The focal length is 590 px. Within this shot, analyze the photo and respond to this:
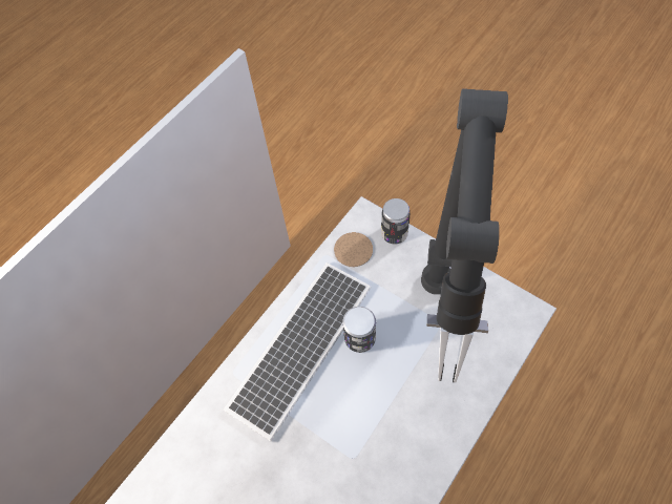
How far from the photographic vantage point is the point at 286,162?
2475mm

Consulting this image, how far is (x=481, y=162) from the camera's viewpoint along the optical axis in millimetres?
811

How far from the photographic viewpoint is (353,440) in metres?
1.294

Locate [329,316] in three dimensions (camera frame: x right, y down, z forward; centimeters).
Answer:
(-1.6, 15.5, 142.1)

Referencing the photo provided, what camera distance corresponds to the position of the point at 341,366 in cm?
137.4

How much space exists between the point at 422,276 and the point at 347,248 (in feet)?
0.693

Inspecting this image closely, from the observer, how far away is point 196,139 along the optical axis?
1.453 meters

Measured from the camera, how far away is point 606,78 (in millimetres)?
2613

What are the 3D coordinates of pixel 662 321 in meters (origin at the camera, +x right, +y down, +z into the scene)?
(1.139, 0.244, 2.065)

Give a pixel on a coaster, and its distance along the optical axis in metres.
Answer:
[353, 249], 1.517 metres

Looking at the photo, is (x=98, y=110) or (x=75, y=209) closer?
(x=75, y=209)

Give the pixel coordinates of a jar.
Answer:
[395,221]

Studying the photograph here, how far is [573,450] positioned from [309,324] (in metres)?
1.046

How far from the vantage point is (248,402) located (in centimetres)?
132.8

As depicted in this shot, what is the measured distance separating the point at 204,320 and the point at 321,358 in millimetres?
749

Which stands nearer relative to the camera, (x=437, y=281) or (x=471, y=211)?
(x=471, y=211)

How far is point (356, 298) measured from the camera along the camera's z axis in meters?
1.437

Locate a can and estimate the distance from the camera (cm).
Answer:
(359, 329), 130.0 cm

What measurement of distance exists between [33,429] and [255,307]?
0.851m

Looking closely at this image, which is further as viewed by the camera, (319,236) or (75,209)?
(319,236)

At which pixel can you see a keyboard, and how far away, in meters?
[296, 352], 1.379 meters
